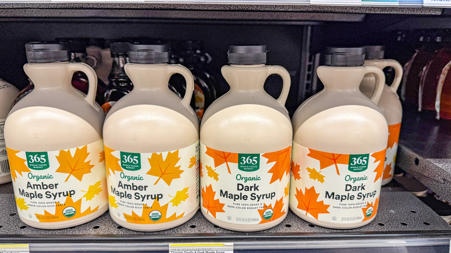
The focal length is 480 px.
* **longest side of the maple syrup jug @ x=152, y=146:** 22.4 centimetres
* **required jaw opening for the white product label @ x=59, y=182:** 11.2 centimetres
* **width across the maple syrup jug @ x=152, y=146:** 11.2 centimetres
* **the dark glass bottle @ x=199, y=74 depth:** 77.1 centimetres
